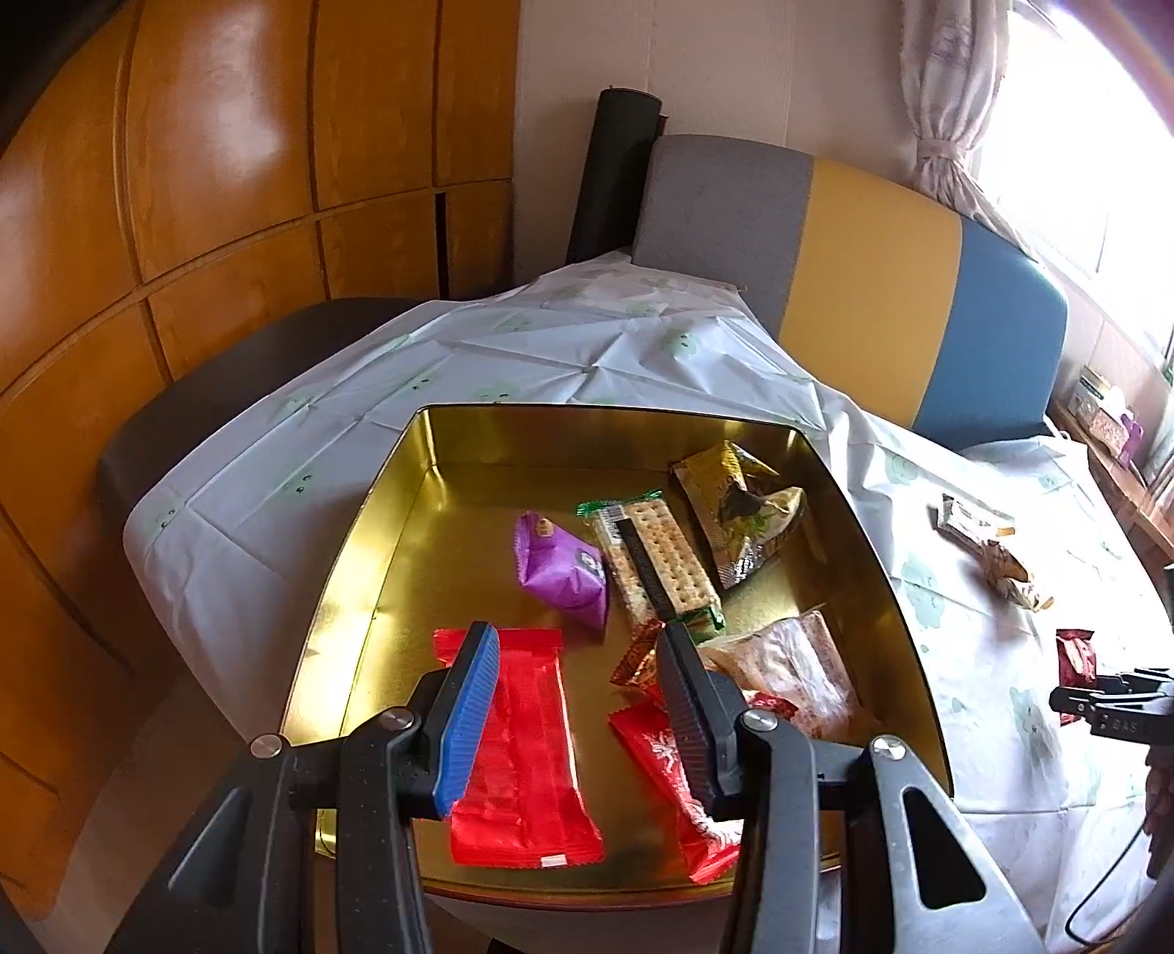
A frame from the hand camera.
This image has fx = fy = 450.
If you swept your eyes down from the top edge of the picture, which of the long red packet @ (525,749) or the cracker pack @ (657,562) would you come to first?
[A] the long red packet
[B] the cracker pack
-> B
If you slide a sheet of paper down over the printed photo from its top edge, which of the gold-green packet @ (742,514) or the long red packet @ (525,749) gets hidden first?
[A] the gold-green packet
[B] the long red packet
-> A
